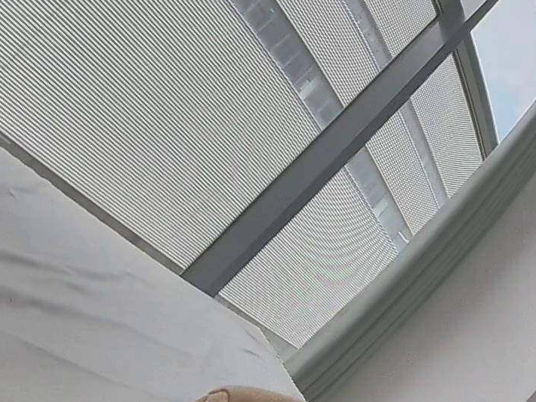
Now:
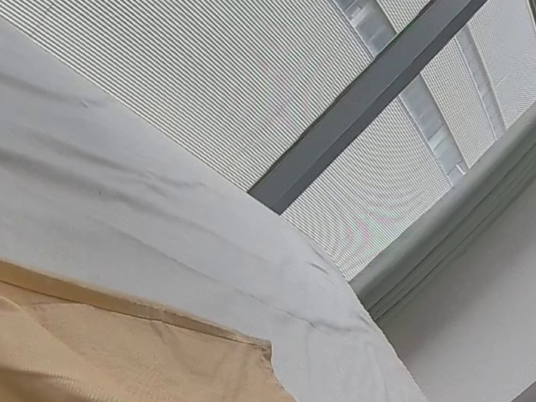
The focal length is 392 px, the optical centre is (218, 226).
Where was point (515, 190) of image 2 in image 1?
[459, 257]
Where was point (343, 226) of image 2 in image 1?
[287, 297]
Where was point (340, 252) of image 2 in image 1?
[286, 321]
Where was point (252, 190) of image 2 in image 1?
[190, 268]
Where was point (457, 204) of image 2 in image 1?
[401, 274]
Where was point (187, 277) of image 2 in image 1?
[99, 380]
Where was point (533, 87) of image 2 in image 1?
[471, 159]
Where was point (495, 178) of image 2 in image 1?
[439, 248]
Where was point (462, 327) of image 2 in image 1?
[408, 394]
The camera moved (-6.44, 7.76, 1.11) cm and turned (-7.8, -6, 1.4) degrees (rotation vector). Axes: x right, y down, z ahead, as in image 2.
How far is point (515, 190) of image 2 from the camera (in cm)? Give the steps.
In image 1: (459, 257)
Lens distortion: too large to triangulate
Estimated depth ≈ 179.8 cm
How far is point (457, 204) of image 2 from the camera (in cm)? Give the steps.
In image 1: (401, 274)
Lens distortion: too large to triangulate
Estimated depth ≈ 171.6 cm
